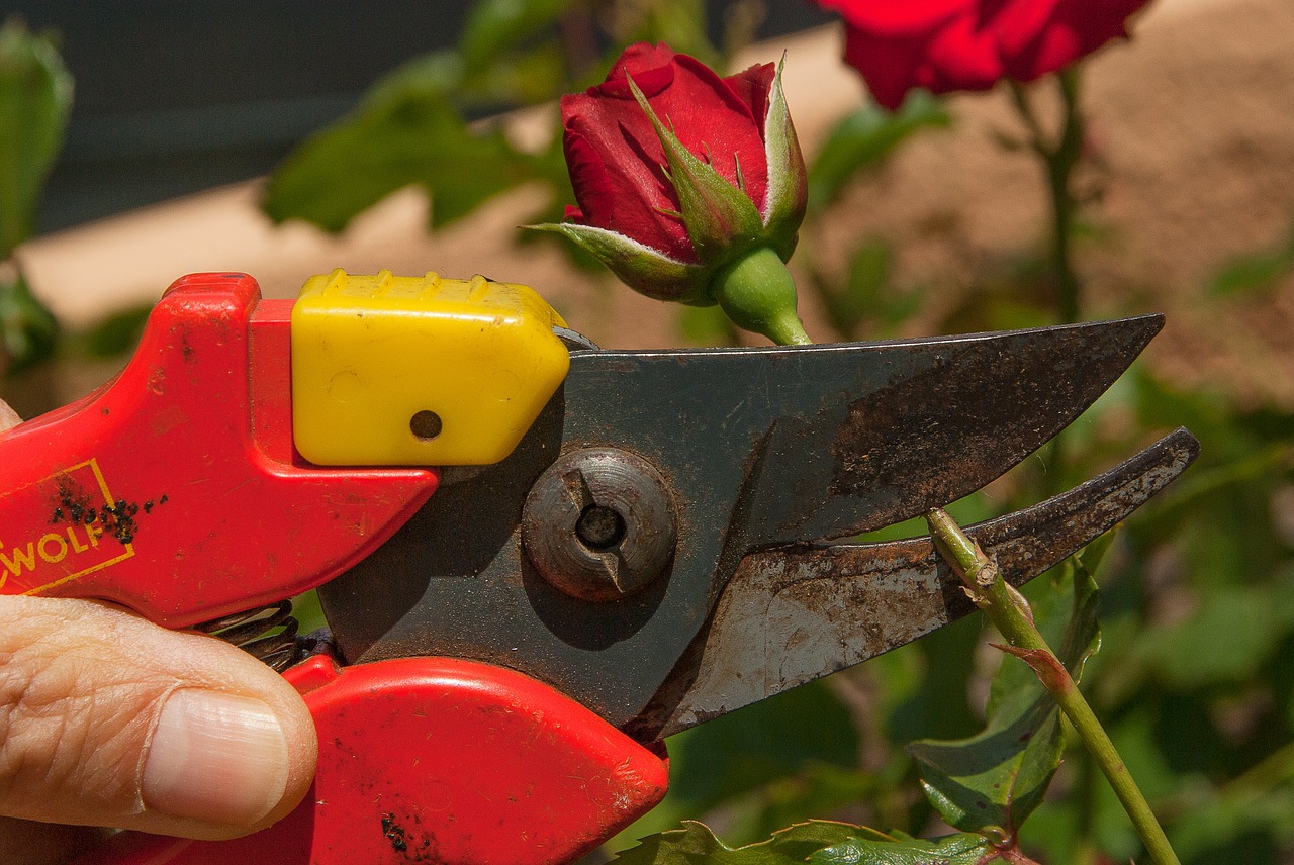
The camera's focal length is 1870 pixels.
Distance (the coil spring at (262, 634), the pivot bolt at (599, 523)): 1.8 in
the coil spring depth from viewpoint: 9.2 in
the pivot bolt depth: 8.7 in
